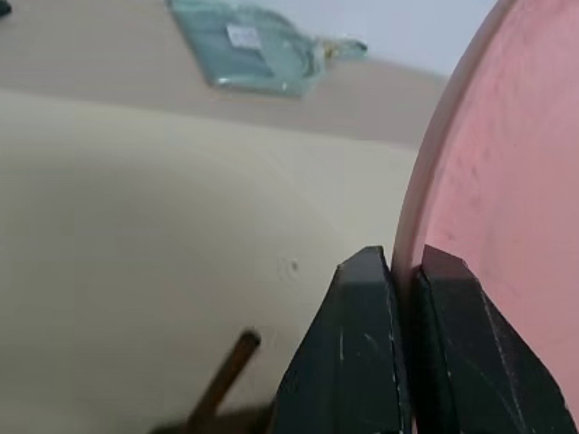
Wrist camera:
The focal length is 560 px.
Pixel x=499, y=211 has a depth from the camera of 12 centimetres.
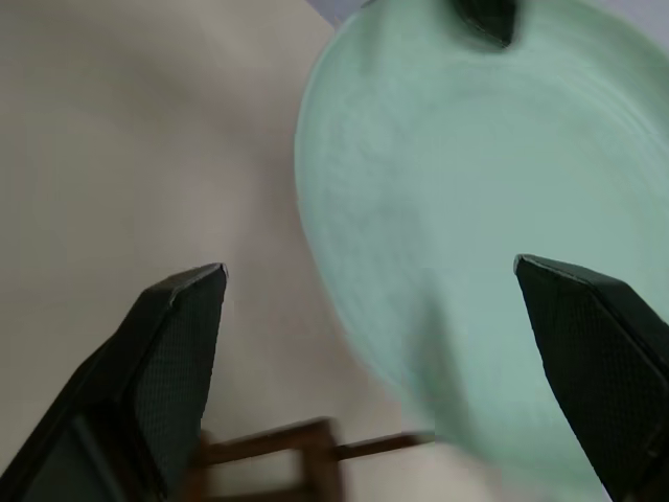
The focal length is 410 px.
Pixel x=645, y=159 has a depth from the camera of 18 centimetres.
